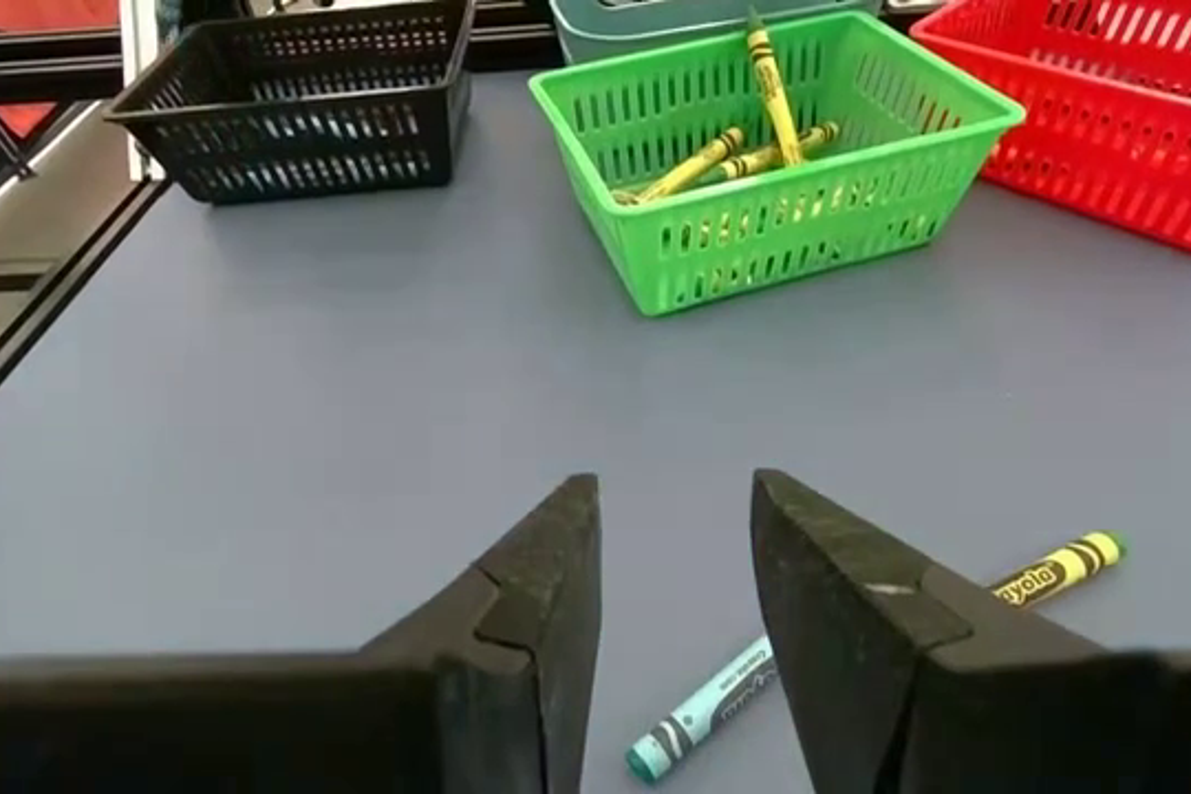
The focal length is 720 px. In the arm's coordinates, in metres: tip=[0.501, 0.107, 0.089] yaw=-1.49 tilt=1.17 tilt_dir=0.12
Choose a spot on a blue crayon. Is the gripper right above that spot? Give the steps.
Blue crayon: pixel (706, 711)
Where the gripper would land: (683, 730)
Offset right in the picture ≈ 0.005 m
Offset up in the picture ≈ 0.005 m
Picture right, in the arm's axes = (cos(yaw), sin(yaw)) = (cos(-1.49), sin(-1.49)) = (0.081, -0.997)
Picture up, in the arm's axes = (-sin(yaw), cos(yaw)) = (0.997, 0.081)
Move = offset right · picture right + offset up · picture up = 0.005 · (0.081, -0.997) + 0.005 · (0.997, 0.081) = (0.005, -0.005) m
New position = tip + move = (0.501, 0.107) + (0.005, -0.005) = (0.506, 0.102) m
Distance to move = √(0.005² + (-0.005)²) = 0.007 m
Lined up (within 0.02 m)? 0.007 < 0.02, so yes
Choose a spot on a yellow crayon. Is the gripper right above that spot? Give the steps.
Yellow crayon: pixel (1048, 576)
Where the gripper would land: (683, 730)
Offset right in the picture ≈ 0.095 m
Offset up in the picture ≈ 0.034 m
Picture right, in the arm's axes = (cos(yaw), sin(yaw)) = (cos(-1.49), sin(-1.49)) = (0.081, -0.997)
Picture up, in the arm's axes = (-sin(yaw), cos(yaw)) = (0.997, 0.081)
Move = offset right · picture right + offset up · picture up = 0.095 · (0.081, -0.997) + 0.034 · (0.997, 0.081) = (0.042, -0.092) m
New position = tip + move = (0.501, 0.107) + (0.042, -0.092) = (0.543, 0.015) m
Distance to move = √(0.042² + (-0.092)²) = 0.101 m
Lined up (within 0.02 m)? 0.101 ≥ 0.02, so no
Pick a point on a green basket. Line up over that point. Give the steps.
Green basket: pixel (786, 133)
Where the gripper would land: (683, 730)
Offset right in the picture ≈ 0.060 m
Offset up in the picture ≈ 0.225 m
Picture right, in the arm's axes = (cos(yaw), sin(yaw)) = (cos(-1.49), sin(-1.49)) = (0.081, -0.997)
Picture up, in the arm's axes = (-sin(yaw), cos(yaw)) = (0.997, 0.081)
Move = offset right · picture right + offset up · picture up = 0.060 · (0.081, -0.997) + 0.225 · (0.997, 0.081) = (0.229, -0.042) m
New position = tip + move = (0.501, 0.107) + (0.229, -0.042) = (0.730, 0.065) m
Distance to move = √(0.229² + (-0.042)²) = 0.233 m
Lined up to begin with (within 0.02 m)? 0.233 ≥ 0.02, so no
